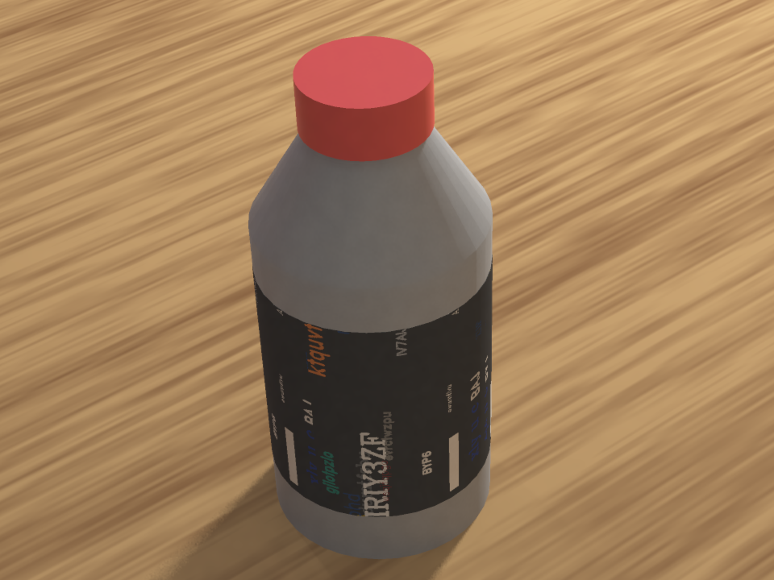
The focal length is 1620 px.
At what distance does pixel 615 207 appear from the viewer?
1.677 ft

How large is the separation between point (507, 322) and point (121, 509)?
0.125m

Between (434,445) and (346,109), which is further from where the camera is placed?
(434,445)

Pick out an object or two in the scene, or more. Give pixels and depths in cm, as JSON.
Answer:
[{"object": "bottle", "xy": [374, 308], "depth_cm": 34.9}]

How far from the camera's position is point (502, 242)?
0.499 meters

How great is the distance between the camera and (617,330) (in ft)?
1.521

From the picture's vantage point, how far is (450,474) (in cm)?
38.8

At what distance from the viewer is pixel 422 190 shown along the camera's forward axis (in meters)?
0.347

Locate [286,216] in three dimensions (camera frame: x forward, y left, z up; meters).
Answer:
(0.352, 0.022, 0.016)

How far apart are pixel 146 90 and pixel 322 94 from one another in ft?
0.826

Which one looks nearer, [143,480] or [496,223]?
[143,480]

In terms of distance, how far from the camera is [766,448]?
424 mm

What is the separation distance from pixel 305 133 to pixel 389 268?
3.4 centimetres

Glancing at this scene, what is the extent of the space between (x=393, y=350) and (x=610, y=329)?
12.4 cm

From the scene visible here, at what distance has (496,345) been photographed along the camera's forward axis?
1.511ft

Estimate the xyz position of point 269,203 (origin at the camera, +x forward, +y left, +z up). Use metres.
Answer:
(0.358, 0.026, 0.019)

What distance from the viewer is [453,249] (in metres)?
0.351

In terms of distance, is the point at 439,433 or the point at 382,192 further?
the point at 439,433
